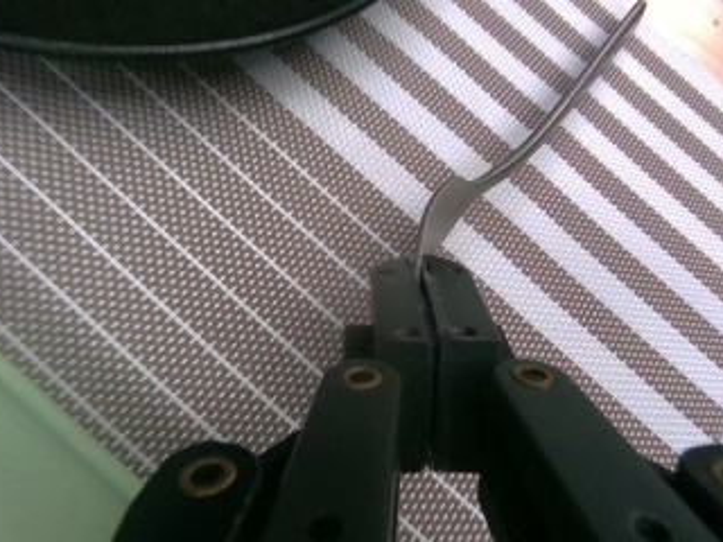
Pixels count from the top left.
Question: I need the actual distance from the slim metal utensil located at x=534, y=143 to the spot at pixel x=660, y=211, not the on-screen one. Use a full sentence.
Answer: distance from the slim metal utensil located at x=534, y=143 to the spot at pixel x=660, y=211 is roughly 5.4 cm

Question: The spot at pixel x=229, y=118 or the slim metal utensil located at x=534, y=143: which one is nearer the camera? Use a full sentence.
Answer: Looking at the spot at pixel x=229, y=118 and the slim metal utensil located at x=534, y=143, what sits nearer the lens is the spot at pixel x=229, y=118.

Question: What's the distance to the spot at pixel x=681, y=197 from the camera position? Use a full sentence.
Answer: The distance from the camera to the spot at pixel x=681, y=197 is 17.4 cm.

